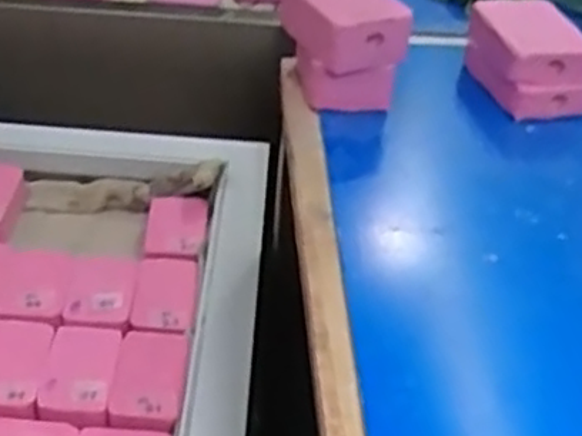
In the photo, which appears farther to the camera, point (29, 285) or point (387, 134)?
point (29, 285)

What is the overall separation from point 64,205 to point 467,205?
15.60 inches

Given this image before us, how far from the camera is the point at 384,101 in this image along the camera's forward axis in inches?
19.35

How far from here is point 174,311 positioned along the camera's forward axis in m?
0.592

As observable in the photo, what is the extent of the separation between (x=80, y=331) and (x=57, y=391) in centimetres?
5.3

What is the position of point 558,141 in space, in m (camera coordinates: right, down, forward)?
(0.140, -0.040, 0.487)

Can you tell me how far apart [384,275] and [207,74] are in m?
0.543

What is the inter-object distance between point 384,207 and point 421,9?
25.9 cm

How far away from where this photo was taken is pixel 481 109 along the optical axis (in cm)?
50.8

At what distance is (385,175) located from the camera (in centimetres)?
44.1

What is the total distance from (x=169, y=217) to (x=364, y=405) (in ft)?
1.300

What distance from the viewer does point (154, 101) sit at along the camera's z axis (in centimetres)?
90.6

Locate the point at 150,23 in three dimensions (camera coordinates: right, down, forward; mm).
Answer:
(-131, -181, 813)

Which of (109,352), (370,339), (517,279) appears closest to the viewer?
(370,339)

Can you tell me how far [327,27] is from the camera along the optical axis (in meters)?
0.463

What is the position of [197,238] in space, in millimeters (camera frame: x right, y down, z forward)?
(-70, 16, 654)

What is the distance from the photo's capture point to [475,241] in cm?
40.4

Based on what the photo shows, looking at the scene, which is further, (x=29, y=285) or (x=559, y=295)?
(x=29, y=285)

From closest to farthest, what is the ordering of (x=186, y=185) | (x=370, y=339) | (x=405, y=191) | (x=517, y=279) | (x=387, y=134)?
(x=370, y=339) < (x=517, y=279) < (x=405, y=191) < (x=387, y=134) < (x=186, y=185)

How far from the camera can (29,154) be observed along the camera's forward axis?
0.714 metres

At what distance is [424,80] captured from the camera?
53.2cm

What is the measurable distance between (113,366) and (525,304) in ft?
0.911

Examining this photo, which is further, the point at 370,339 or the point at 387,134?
the point at 387,134
